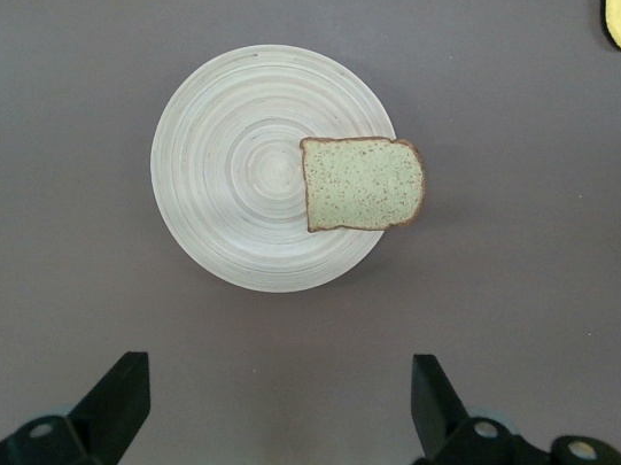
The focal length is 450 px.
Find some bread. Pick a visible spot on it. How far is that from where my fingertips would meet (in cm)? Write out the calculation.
Where the fingertips would meet: at (283, 362), depth ≈ 16.4 cm
Bread: at (365, 183), depth ≈ 51.8 cm
Ahead = object depth - fingertip depth = 51.8 - 16.4 = 35.4 cm
Right of the fingertips ≈ 7.4 cm
Down from the fingertips ≈ -7.5 cm
Distance = √(ahead² + right² + down²) = √(35.4² + 7.4² + (-7.5)²) = 36.9 cm
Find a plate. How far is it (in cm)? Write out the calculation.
Location: (227, 155)
Edge pixels: (255, 288), (284, 46)
Size in pixels = √((284 - 255)² + (288 - 46)²) = 244 px
Real size ≈ 29.7 cm
Distance = focal length × real size / size in pixels = 450 × 29.7 / 244 = 54.8 cm
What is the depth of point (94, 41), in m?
0.545
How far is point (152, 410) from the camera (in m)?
0.637
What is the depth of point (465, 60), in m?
0.535
